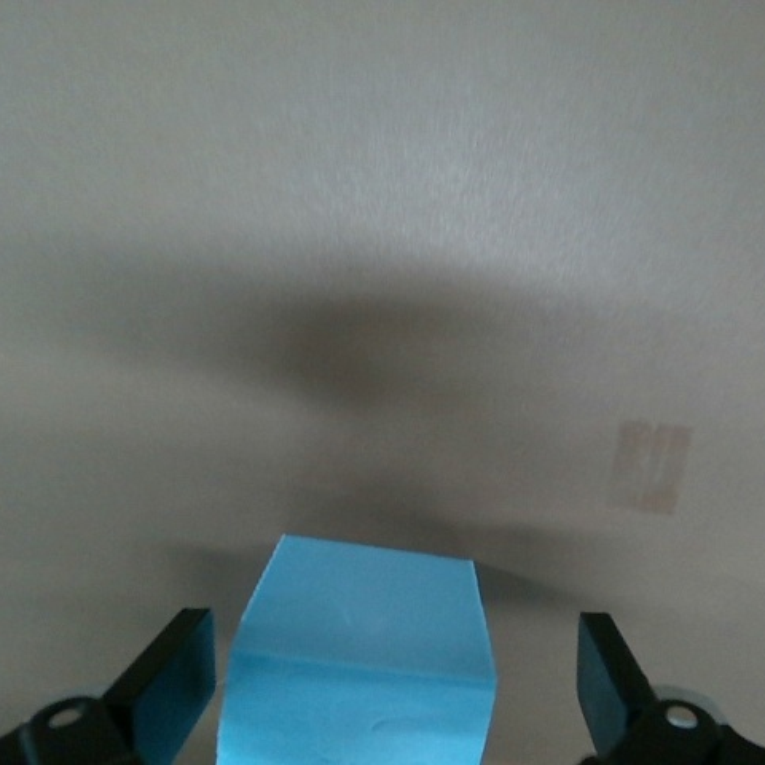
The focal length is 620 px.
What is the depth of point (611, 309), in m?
0.177
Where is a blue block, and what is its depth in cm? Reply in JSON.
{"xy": [362, 652], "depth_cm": 14.6}
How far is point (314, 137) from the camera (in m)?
0.163
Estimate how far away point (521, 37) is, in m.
0.159
